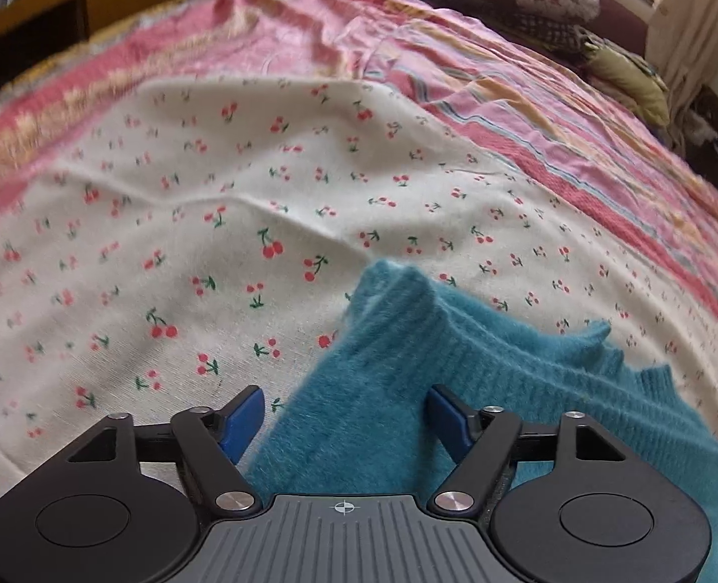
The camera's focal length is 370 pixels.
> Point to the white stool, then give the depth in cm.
not found
> How far from the camera would you say the point at (68, 174) is, in cm? Just the number.
21.4
> Can you measure the point at (318, 4) to the bedsheet at (244, 216), in cm? Just the number.
57.8
> Estimate the distance from the camera to the point at (159, 282). I need it in cm. Just the number.
17.8
